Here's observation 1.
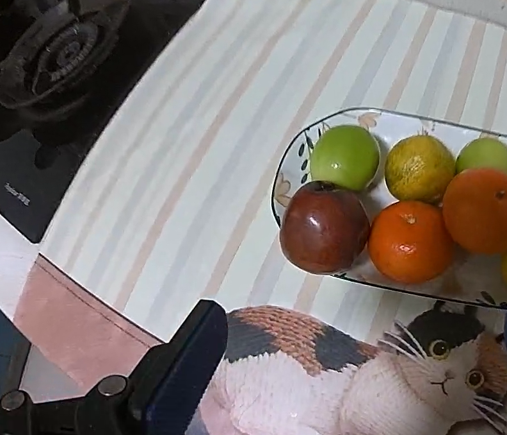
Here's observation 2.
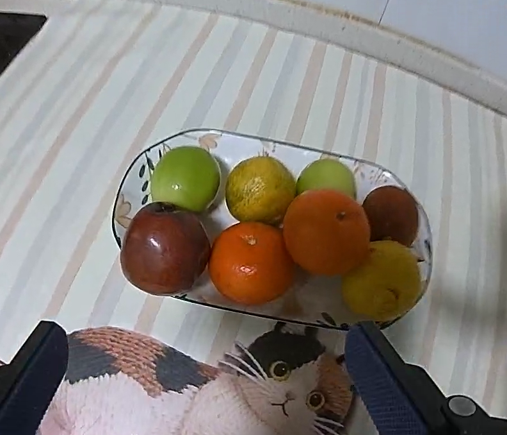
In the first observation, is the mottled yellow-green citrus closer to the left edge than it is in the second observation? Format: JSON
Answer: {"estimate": "no"}
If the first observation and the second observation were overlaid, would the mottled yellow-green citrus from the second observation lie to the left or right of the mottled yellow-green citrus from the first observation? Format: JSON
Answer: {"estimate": "left"}
